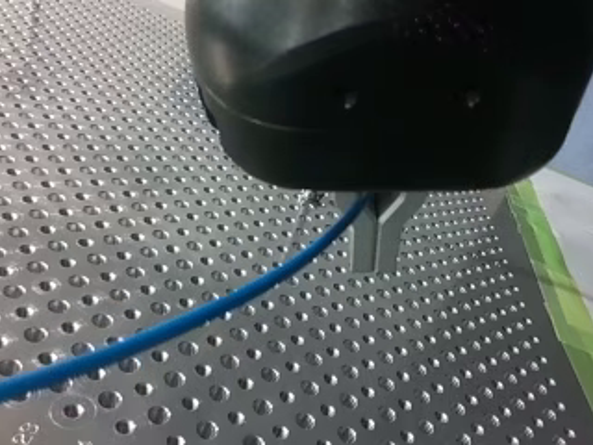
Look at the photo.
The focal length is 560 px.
(1) dist the surface at (x=82, y=230) to the surface at (x=117, y=212)?
Solution: ~0.032 meters
(2) Distance of the surface at (x=210, y=295) relative to the surface at (x=312, y=117)?
Solution: ~0.221 meters
(3) Between the surface at (x=139, y=132) and the surface at (x=108, y=382), what's the distance?
Solution: ~0.241 meters
(4) Compute the depth of the surface at (x=210, y=295) in camera coordinates.
Solution: ~0.300 meters
(5) What's the distance to the surface at (x=117, y=212) from the camera position?
Solution: ~0.338 meters
(6) Depth order question: does the surface at (x=139, y=132) come after the surface at (x=312, y=117) going away from the camera? Answer yes or no.
Solution: yes
